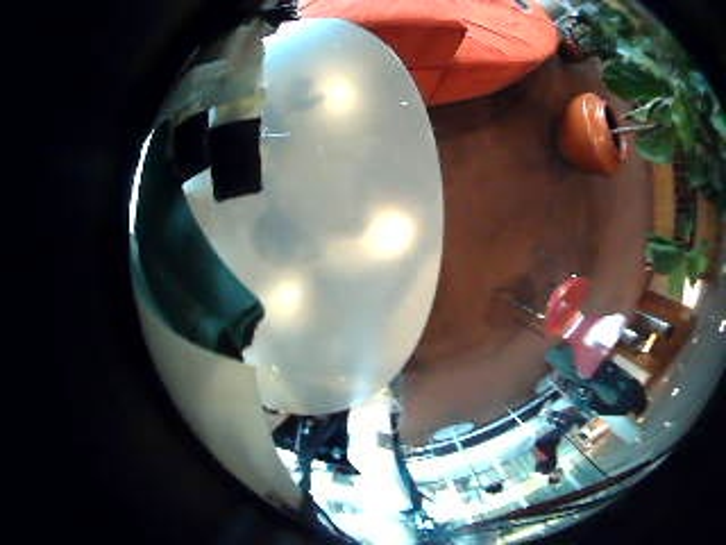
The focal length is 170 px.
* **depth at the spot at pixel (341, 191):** 18.0 cm.
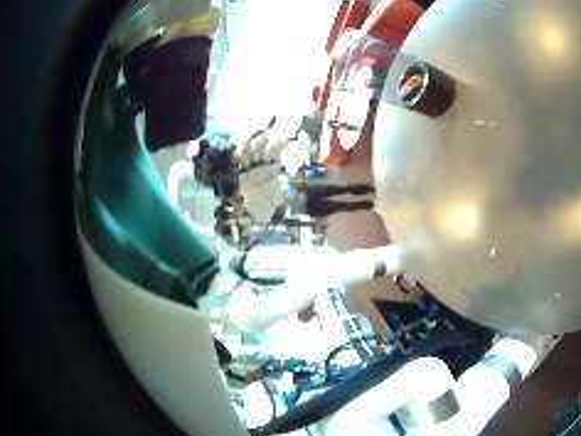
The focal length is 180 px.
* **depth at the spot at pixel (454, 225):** 27.6 cm.
